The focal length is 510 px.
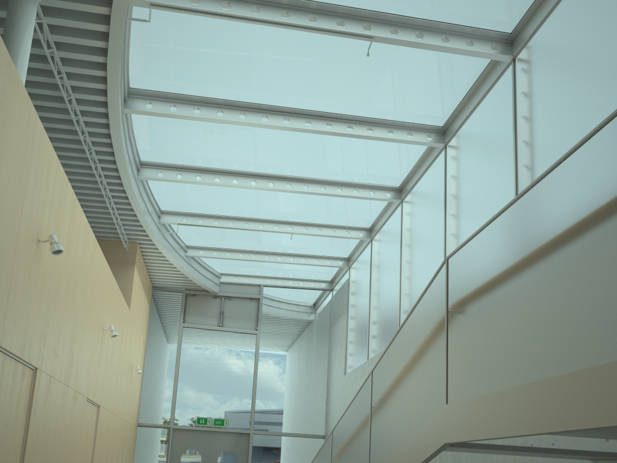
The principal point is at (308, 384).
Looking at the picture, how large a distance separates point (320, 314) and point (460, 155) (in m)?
7.26

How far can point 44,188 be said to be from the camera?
15.6 feet

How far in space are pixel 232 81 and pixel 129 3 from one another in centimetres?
162

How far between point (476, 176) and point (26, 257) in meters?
5.24

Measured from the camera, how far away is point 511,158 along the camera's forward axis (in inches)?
224

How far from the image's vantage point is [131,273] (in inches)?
399

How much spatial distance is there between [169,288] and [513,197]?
31.5 feet

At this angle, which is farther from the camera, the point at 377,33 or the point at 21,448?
the point at 377,33

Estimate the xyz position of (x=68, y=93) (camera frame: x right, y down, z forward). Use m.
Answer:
(-2.76, -3.36, 5.90)

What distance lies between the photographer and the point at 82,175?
775 centimetres

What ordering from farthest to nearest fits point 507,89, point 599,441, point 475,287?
point 507,89 > point 599,441 > point 475,287

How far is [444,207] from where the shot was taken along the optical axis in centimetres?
732

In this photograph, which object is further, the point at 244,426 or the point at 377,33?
the point at 244,426

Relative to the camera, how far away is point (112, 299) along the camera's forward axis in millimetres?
8271

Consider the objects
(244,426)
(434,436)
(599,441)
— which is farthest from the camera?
(244,426)

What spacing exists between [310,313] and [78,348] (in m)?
8.15

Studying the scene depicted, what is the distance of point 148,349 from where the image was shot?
42.2ft

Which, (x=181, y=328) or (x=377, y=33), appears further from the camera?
(x=181, y=328)

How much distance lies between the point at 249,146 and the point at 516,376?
6.68 metres

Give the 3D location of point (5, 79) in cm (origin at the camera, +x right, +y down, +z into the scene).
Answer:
(-223, -224, 376)

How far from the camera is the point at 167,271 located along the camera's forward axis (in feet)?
39.2

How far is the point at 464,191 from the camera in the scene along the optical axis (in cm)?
676

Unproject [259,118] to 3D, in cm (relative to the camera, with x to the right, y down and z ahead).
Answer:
(-67, -361, 695)
